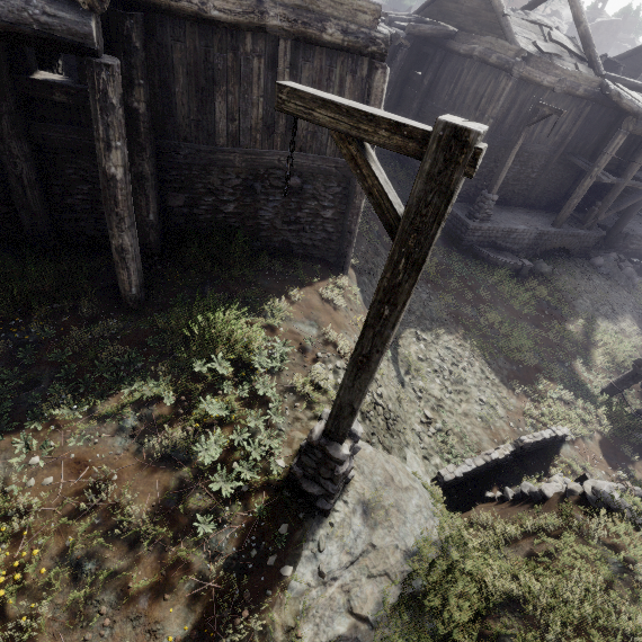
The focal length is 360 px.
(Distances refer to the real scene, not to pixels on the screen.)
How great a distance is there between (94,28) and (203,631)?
7012 mm

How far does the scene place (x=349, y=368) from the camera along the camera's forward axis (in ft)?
12.1

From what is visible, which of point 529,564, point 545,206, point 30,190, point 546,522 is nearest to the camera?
point 529,564

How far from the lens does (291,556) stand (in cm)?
460

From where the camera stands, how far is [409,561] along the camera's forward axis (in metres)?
4.72

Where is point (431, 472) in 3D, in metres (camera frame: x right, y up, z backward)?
(2.47, -3.35, -8.12)

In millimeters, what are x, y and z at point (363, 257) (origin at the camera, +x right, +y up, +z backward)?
(1411, 2128, -11880)

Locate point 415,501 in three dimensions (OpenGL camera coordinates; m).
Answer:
(1.44, -2.76, -5.61)

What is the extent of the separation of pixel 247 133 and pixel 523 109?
13288 mm

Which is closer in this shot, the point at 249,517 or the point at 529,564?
the point at 249,517

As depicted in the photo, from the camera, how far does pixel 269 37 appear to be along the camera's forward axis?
6.50 metres

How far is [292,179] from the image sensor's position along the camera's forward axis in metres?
8.29

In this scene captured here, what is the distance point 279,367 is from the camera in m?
6.65

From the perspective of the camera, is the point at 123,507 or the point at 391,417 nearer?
the point at 123,507

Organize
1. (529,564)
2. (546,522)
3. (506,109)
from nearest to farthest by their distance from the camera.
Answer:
(529,564)
(546,522)
(506,109)

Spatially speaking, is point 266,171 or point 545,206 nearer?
point 266,171

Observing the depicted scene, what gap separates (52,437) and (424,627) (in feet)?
17.4

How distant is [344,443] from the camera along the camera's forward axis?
14.6 feet

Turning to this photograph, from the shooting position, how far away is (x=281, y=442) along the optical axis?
220 inches

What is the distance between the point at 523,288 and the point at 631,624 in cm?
1211

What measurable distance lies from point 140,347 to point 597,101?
20534 millimetres

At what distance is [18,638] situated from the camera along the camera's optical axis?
11.7ft

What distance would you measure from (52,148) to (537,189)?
19.9 m
